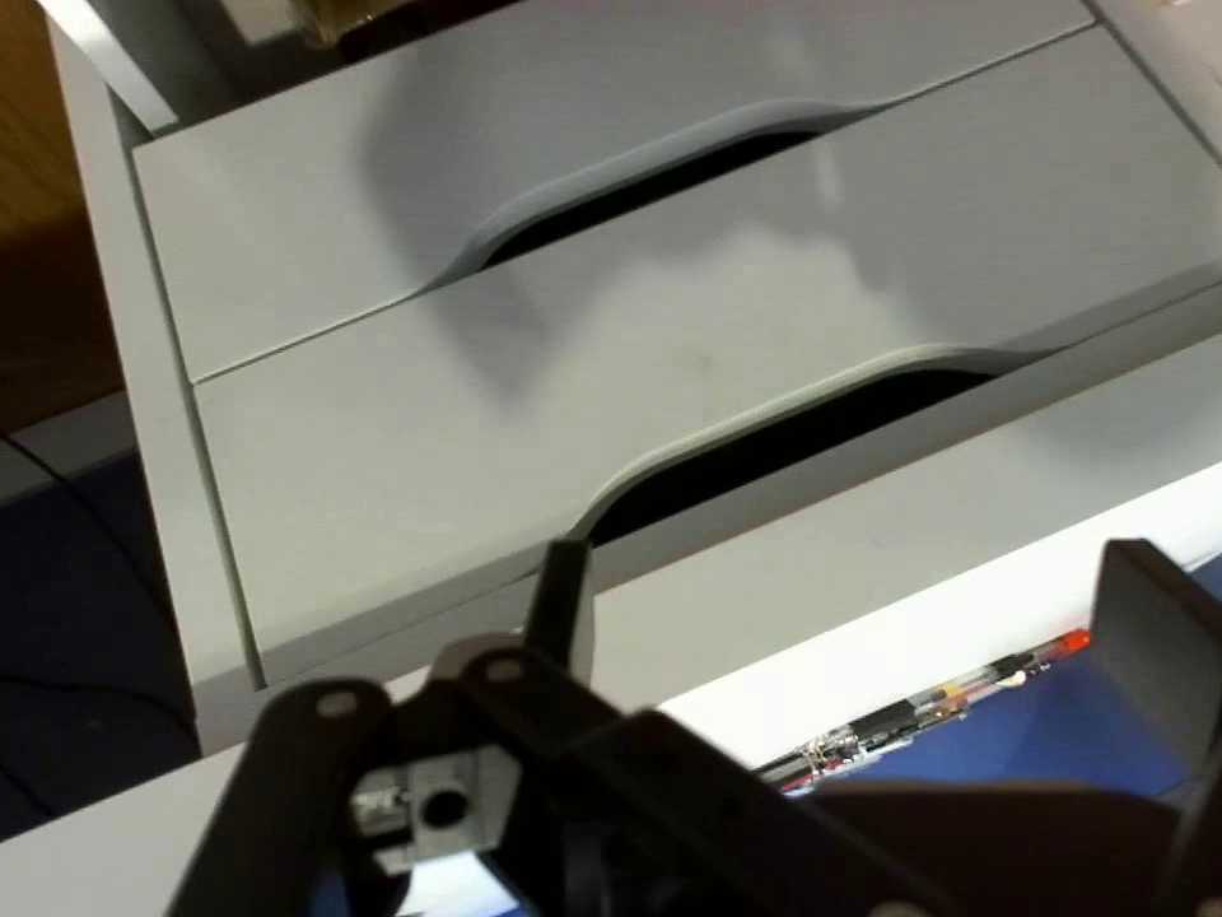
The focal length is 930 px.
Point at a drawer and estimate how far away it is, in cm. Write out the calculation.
Location: (970, 231)
Edges: (229, 536), (1187, 130)
Size in pixels = √((1187 − 229)² + (536 − 130)²) = 1040 px
Real size ≈ 32.4 cm
Depth = focal length × real size / size in pixels = 930 × 32.4 / 1040 = 29.0 cm
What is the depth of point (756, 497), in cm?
26.1
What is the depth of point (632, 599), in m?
0.24
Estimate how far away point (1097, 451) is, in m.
0.25
